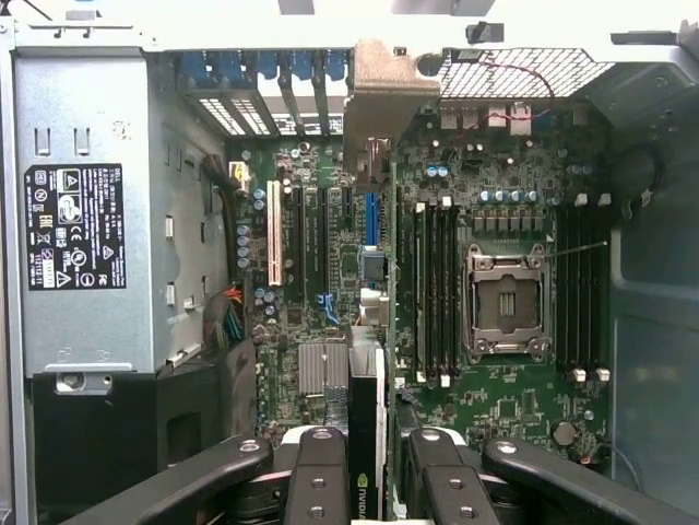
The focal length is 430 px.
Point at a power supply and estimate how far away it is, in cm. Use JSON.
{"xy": [82, 219], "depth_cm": 21.9}
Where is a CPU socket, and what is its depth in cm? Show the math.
Position in the image: (505, 301)
Opposite edges: (506, 256), (506, 353)
Size in pixels = 353 - 256 = 97 px
Real size ≈ 8.3 cm
Distance = focal length · real size / size in pixels = 430 · 8.3 / 97 = 36.8 cm
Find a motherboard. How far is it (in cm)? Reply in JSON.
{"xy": [513, 410], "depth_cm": 37.3}
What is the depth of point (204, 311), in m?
0.303
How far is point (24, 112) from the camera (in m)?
0.217
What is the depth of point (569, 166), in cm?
36.6
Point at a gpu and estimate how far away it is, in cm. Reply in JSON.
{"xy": [366, 432], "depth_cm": 11.8}
